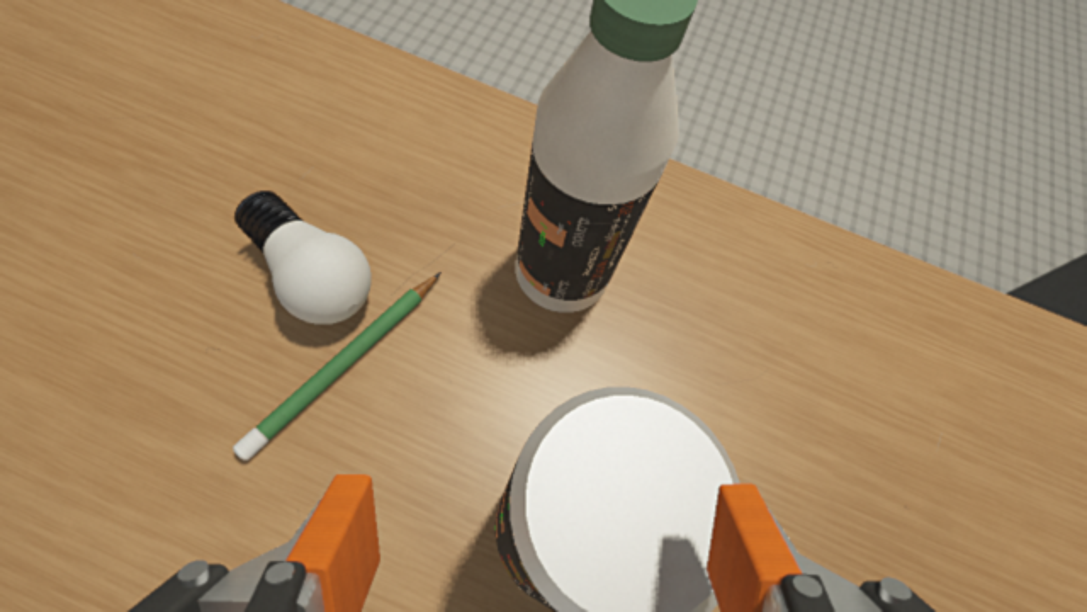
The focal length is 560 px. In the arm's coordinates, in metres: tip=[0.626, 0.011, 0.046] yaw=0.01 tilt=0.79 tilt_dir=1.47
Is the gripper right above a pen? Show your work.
Pen: at (330, 371)
Where the gripper would land, going straight down: (536, 527)
Offset right in the image ≈ -0.090 m
Offset up in the image ≈ 0.073 m
Image right, in the arm's axes = (cos(yaw), sin(yaw)) = (cos(0.01), sin(0.01)) = (1.000, 0.010)
Image up, in the arm's axes = (-sin(yaw), cos(yaw)) = (-0.010, 1.000)
Move = offset right * image right + offset up * image up = -0.090 * (1.000, 0.010) + 0.073 * (-0.010, 1.000) = (-0.091, 0.072) m
New position = tip + move = (0.626, 0.011) + (-0.091, 0.072) = (0.535, 0.083) m
Distance to move = sqrt((-0.091)^2 + 0.072^2) = 0.116 m
Lined up (within 0.02 m)? 0.116 >= 0.02, so no
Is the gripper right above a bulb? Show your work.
Bulb: at (304, 260)
Where the gripper would land, going straight down: (536, 527)
Offset right in the image ≈ -0.101 m
Offset up in the image ≈ 0.113 m
Image right, in the arm's axes = (cos(yaw), sin(yaw)) = (cos(0.01), sin(0.01)) = (1.000, 0.010)
Image up, in the arm's axes = (-sin(yaw), cos(yaw)) = (-0.010, 1.000)
Move = offset right * image right + offset up * image up = -0.101 * (1.000, 0.010) + 0.113 * (-0.010, 1.000) = (-0.102, 0.112) m
New position = tip + move = (0.626, 0.011) + (-0.102, 0.112) = (0.524, 0.123) m
Distance to move = sqrt((-0.102)^2 + 0.112^2) = 0.151 m
Lined up (within 0.02 m)? 0.151 >= 0.02, so no
